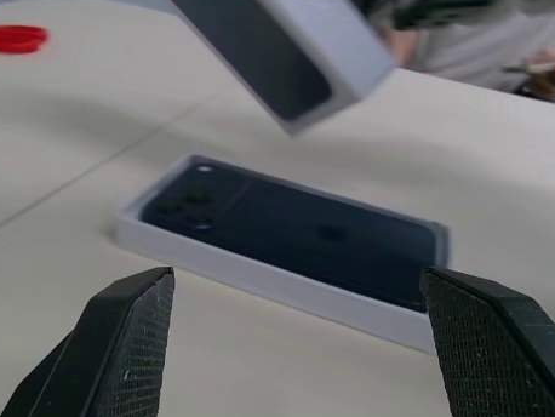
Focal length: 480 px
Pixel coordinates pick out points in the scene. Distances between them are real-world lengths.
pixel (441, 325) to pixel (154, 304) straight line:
5.6 cm
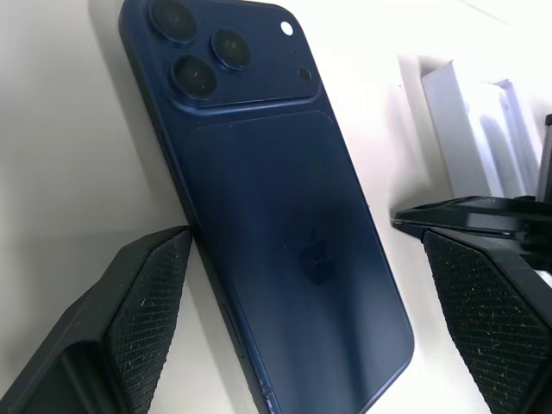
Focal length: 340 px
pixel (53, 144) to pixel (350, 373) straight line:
11.4 cm
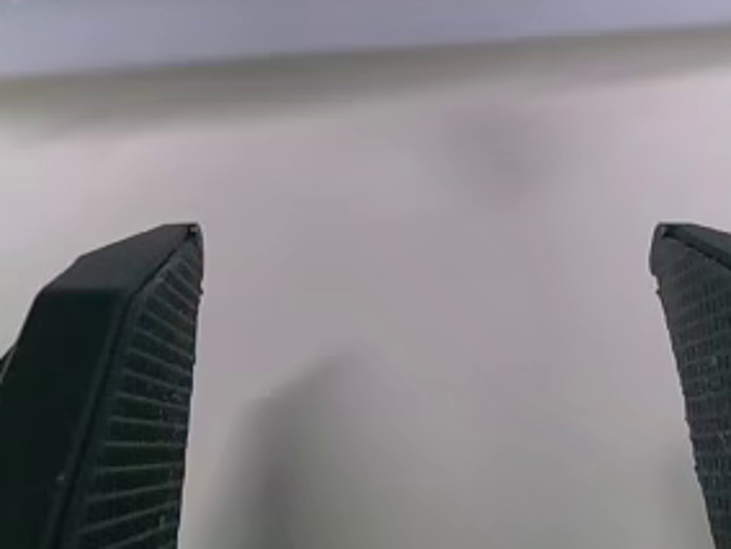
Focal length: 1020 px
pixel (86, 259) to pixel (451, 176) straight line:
7.5 cm
